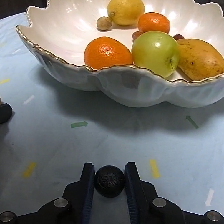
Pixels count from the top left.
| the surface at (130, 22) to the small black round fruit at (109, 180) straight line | 22.6cm |
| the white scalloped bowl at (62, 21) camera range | 22.3cm |
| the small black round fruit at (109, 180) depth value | 11.0cm |
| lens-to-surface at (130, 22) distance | 24.7cm |
